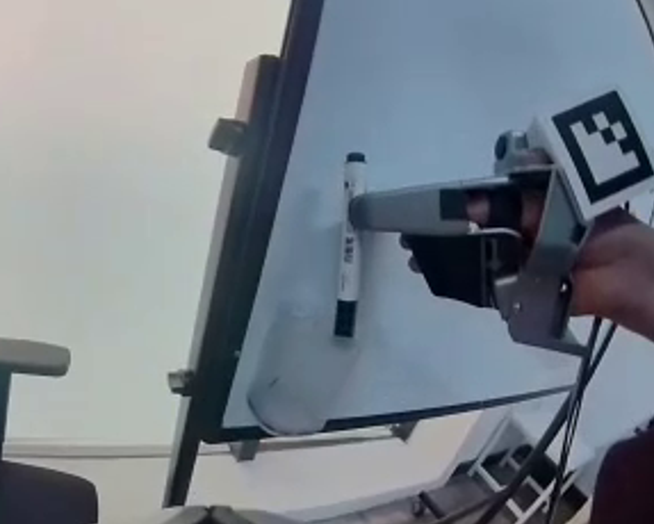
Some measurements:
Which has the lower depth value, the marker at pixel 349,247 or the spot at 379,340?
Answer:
marker at pixel 349,247
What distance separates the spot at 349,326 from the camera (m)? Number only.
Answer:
0.267
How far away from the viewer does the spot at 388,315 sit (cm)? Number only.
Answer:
37.9
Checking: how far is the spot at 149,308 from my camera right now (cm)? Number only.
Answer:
91.1
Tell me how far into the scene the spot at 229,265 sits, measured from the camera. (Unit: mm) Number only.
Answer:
248
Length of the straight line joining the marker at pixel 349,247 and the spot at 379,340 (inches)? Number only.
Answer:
6.4
